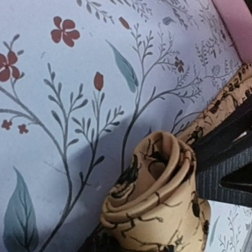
- What is the vertical displacement of the pink divided tray at (228, 11) from the gripper axis in the gripper's frame? Answer in cm. No need to be exact. Use signs: + is down.
= -12
- in gripper frame, up/down to the small upright roll at (158, 206)? Answer in cm. No need to be exact. Count down as positive.
= -3
- Left or right: where is the pink divided tray at (228, 11) relative to the jaws?
= right
